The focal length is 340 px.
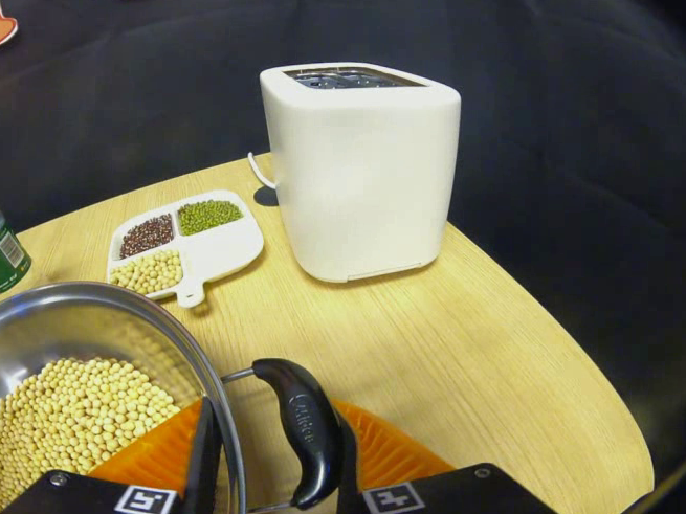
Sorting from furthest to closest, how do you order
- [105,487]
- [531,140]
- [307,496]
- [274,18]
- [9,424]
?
[531,140] > [274,18] > [9,424] > [307,496] > [105,487]

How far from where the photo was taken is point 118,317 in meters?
0.16

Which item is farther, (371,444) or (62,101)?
(62,101)

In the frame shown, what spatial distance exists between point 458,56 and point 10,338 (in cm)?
74.4

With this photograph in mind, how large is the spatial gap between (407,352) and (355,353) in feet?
0.11

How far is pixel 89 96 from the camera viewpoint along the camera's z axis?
35.4 cm

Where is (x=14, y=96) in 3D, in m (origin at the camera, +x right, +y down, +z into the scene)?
(-0.482, -0.299, 0.265)

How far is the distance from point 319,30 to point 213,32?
182 millimetres

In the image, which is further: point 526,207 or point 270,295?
point 526,207

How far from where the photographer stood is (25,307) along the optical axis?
14.7 cm

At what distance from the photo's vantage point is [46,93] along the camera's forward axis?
0.995 ft

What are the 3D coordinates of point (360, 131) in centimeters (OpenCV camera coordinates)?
(1.3, -7.8, 17.5)

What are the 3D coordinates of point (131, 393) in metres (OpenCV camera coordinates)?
(-0.122, 0.095, 0.156)

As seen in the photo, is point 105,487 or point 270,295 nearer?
point 105,487

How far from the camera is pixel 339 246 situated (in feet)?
0.73

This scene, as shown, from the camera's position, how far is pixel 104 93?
36.5 cm

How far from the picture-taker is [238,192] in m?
0.41

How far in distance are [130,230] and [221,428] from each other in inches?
12.38

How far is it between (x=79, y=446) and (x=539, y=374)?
11.34 inches

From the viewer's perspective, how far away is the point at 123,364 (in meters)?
0.17

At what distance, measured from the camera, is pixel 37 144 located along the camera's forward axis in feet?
1.12

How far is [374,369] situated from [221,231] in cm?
20.1

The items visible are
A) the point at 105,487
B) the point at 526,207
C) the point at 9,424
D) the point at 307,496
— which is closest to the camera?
the point at 105,487
